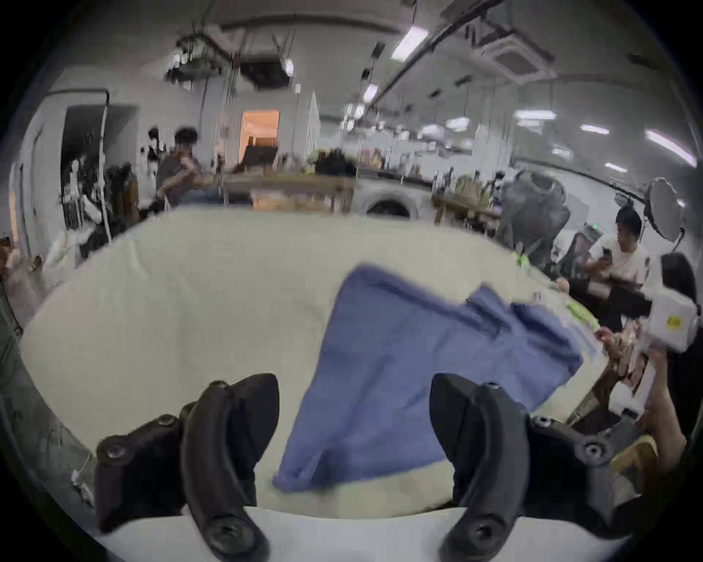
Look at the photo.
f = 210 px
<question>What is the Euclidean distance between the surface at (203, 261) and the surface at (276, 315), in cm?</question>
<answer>27.1 centimeters</answer>
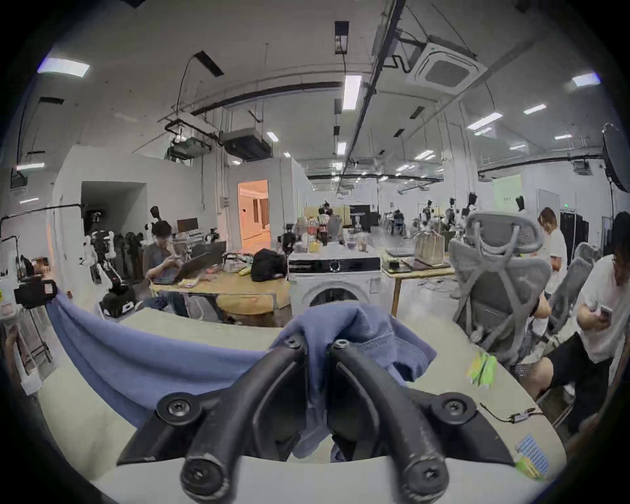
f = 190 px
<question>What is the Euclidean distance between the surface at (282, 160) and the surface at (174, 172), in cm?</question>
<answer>344.9 centimeters</answer>
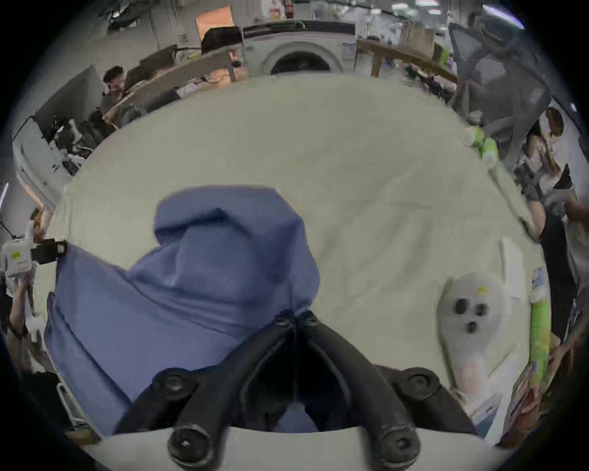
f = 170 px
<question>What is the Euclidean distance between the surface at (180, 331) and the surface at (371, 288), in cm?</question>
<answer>16.2 centimeters</answer>
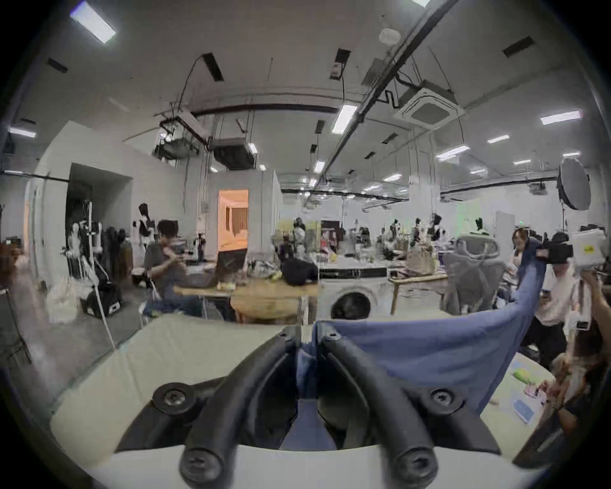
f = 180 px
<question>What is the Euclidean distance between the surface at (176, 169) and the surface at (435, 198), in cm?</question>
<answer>915.4 centimeters</answer>
